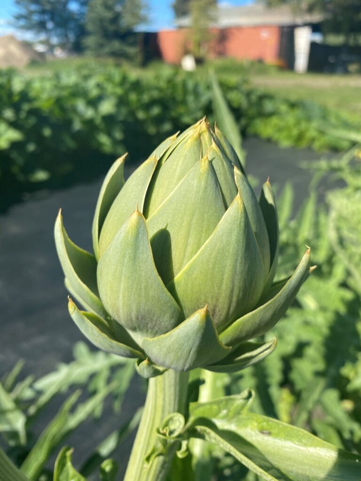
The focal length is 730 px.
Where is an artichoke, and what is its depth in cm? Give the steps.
Location: (180, 260)
Edges: (160, 372), (201, 120)
Span in the image = √((201 - 160)² + (372 - 120)²) = 255 px
True span ≈ 10.5 cm
Distance from the camera = focal length × true span / span in the image = 730 × 10.5 / 255 = 30.1 cm
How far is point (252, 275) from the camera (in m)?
0.300
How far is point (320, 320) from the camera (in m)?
0.335
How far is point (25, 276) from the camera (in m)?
0.420
